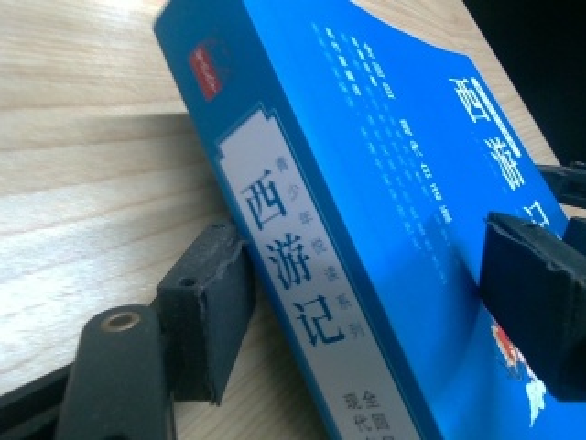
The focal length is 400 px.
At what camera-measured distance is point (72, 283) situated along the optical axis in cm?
9.2

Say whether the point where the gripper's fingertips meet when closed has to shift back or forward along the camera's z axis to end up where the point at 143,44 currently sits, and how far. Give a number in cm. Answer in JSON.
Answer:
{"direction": "forward", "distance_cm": 1.9}

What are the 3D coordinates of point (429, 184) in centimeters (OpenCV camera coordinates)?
(3.4, -0.9, 9.6)

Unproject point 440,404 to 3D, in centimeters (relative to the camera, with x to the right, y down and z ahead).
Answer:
(2.6, 3.2, 6.7)

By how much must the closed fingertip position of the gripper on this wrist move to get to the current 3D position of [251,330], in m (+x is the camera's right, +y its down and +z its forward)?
(-0.031, 0.023, 0.000)

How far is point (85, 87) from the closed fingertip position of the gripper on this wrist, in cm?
8.8

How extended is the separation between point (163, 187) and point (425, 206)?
0.07 meters

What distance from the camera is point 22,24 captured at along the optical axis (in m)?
0.11

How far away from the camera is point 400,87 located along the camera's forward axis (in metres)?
0.11

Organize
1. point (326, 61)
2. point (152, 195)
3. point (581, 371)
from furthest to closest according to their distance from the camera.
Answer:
point (152, 195) → point (326, 61) → point (581, 371)

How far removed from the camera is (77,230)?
97mm

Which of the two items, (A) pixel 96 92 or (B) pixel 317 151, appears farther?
(A) pixel 96 92

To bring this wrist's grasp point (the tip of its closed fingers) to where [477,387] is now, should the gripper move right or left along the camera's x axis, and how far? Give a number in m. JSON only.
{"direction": "right", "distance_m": 0.017}

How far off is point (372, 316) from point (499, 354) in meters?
0.04

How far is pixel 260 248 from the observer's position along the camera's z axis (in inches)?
3.11

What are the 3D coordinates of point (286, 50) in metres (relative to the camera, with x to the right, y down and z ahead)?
(-0.001, -0.033, 0.077)

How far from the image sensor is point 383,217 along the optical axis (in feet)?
0.25

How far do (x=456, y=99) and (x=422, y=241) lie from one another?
0.10m

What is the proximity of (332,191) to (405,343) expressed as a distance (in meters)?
0.03

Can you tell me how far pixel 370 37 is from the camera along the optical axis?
110 mm

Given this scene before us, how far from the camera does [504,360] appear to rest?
0.09 m

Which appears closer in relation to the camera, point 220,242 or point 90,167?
point 220,242

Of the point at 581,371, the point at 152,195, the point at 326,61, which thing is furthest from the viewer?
the point at 152,195

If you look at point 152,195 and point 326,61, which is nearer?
point 326,61

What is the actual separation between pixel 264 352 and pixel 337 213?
0.196 feet

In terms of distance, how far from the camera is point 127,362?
0.187 feet

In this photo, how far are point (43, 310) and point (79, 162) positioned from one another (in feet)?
0.12
